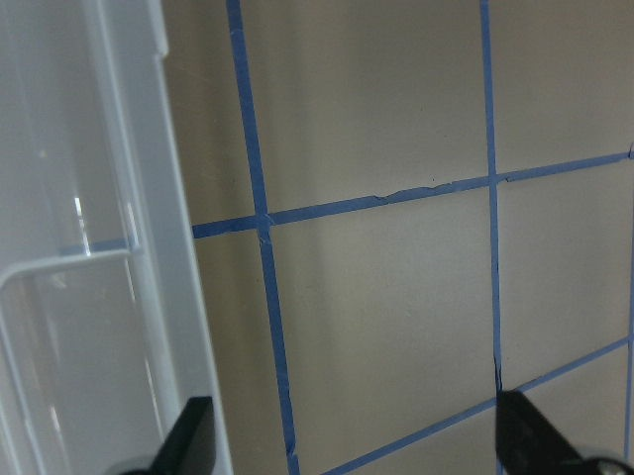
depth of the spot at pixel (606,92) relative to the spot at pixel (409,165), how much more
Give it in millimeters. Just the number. 101
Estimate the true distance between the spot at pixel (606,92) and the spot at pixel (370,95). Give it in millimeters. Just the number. 305
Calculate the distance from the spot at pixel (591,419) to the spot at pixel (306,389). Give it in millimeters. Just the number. 415
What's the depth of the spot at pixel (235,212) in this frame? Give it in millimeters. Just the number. 340
